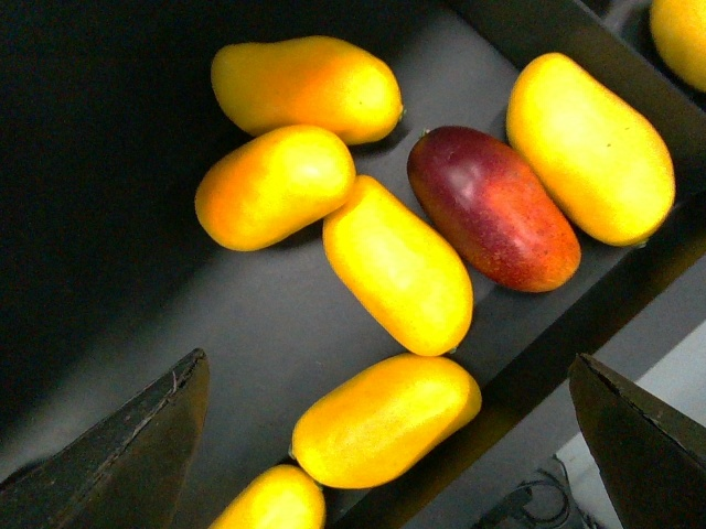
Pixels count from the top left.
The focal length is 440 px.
A puck slides from the red mango @ (493, 207) horizontally toward the right border of the image. Will it go over the image's central vertical line?

no

With scissors working up from the picture's bottom, which of the orange-tinged mango @ (276, 185) or the yellow mango @ (386, 433) do they reach first?

the yellow mango

Turn this picture through a full turn: is the red mango @ (493, 207) then on the right or left of it?

right

If x increases rightward in the image, is the image x of the yellow mango @ (386, 433) minus the image x of the orange-tinged mango @ (276, 185) positive or negative?

positive

If the gripper were lined up over the orange-tinged mango @ (276, 185) but meant to reach the yellow mango @ (386, 433), which way should it shift in the image, right or left?

right

